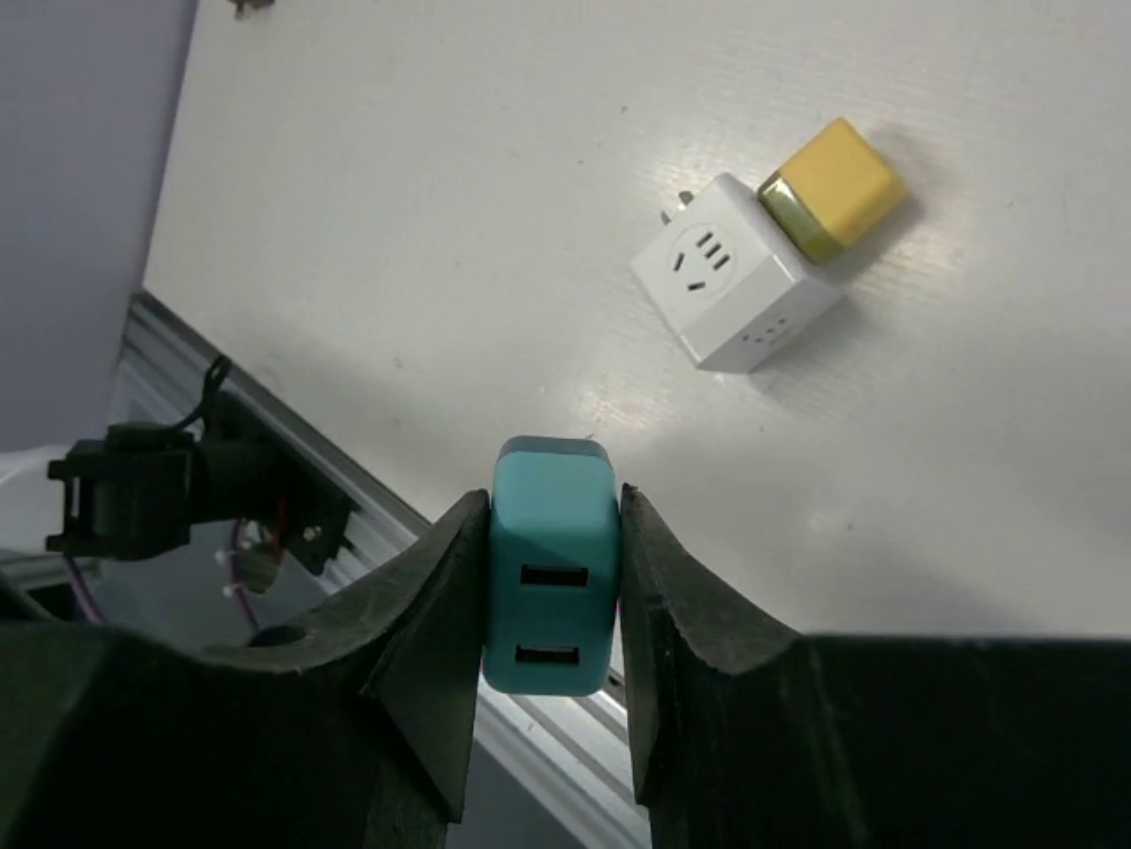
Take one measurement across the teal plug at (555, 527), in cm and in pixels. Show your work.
Actual span ~ 5.7 cm
Edges: (548, 694), (559, 438)
Apparent span = sqrt((559 - 548)**2 + (694 - 438)**2) = 256 px
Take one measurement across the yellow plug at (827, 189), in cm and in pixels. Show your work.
Actual span ~ 4.3 cm
Edges: (797, 154), (865, 233)
Apparent span = sqrt((865 - 797)**2 + (233 - 154)**2) = 104 px
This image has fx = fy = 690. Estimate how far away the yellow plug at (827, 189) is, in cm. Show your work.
Depth = focal length * actual span / apparent span = 690 * 4.3 / 104 = 28.5 cm
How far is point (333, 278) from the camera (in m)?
0.523
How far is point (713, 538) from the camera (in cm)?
35.0
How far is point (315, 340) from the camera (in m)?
0.538
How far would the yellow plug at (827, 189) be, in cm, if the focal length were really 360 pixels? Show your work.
Depth = focal length * actual span / apparent span = 360 * 4.3 / 104 = 14.9 cm
